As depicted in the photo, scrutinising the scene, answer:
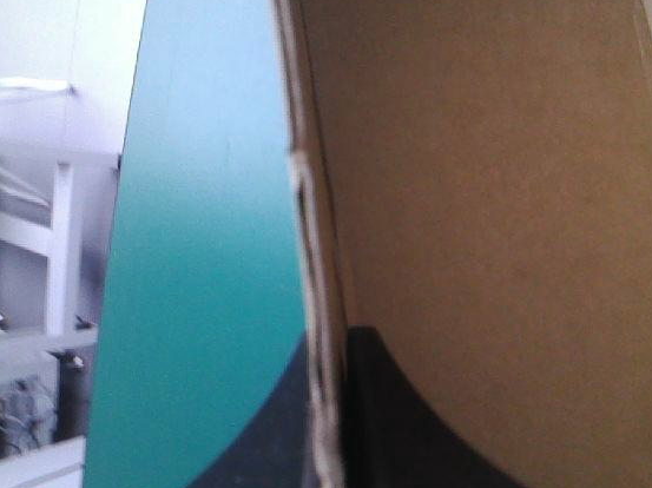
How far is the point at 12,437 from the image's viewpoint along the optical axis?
5.799 ft

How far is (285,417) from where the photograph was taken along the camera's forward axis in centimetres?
8.4

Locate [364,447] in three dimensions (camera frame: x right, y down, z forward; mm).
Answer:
(5, 27, 79)

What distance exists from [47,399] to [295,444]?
6.242ft

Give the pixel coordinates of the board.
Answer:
(504, 202)

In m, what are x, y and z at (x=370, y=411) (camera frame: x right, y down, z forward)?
(0.006, 0.024, 0.086)

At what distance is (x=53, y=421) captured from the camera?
1752 mm

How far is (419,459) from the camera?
0.239ft

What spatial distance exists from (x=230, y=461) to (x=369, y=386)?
26 millimetres

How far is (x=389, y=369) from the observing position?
98 millimetres

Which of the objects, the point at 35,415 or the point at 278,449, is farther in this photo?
the point at 35,415

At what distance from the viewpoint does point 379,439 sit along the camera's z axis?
0.078 metres

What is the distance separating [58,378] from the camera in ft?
5.745

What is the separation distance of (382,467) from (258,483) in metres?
0.015

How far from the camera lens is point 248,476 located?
70 mm
